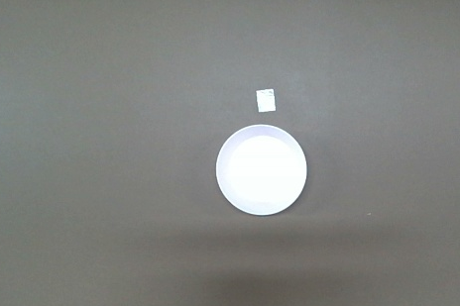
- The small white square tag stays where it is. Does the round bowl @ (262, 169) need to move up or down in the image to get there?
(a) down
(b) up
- b
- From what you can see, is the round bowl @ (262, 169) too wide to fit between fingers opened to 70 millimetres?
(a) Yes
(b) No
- a
